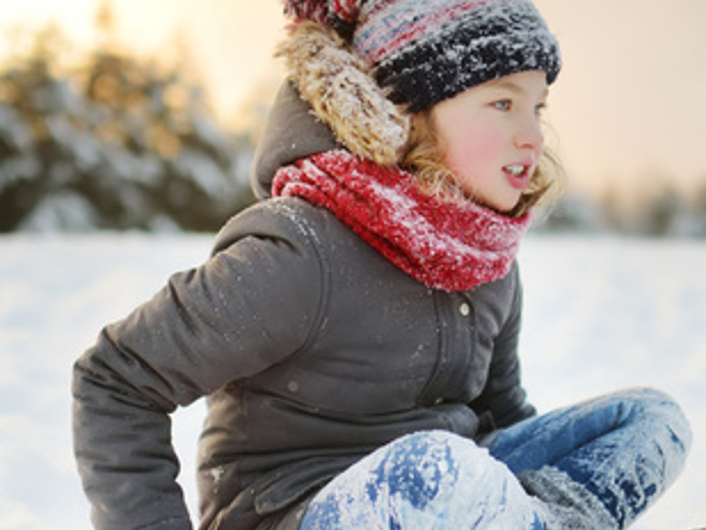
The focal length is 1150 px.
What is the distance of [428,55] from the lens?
59.4 inches

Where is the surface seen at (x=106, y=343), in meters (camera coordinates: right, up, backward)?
(-0.29, -0.09, -1.39)

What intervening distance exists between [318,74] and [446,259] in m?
0.30

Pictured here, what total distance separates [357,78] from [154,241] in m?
5.05

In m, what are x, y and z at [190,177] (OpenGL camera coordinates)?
(-1.40, 0.76, -10.27)

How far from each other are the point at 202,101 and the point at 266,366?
31.3 feet

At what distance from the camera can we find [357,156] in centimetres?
147

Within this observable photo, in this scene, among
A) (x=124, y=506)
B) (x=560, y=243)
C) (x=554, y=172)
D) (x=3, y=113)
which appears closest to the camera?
(x=124, y=506)

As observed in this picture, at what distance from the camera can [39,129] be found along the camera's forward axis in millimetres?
9913

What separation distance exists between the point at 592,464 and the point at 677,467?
0.51 ft

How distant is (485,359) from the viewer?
5.36ft

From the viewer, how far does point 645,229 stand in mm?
12488

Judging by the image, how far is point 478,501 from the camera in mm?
1186

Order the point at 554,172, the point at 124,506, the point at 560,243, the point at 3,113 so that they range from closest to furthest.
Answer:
the point at 124,506 < the point at 554,172 < the point at 560,243 < the point at 3,113

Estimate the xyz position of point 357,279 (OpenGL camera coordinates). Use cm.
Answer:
(1, -2, -144)

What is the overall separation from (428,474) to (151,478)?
1.20ft

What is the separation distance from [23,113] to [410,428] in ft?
29.6

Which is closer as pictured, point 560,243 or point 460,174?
point 460,174

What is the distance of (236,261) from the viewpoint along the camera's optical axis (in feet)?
4.55

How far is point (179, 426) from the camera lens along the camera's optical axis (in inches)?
103

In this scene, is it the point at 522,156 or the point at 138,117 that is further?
the point at 138,117

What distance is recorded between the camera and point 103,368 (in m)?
1.39

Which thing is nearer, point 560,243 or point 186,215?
point 560,243
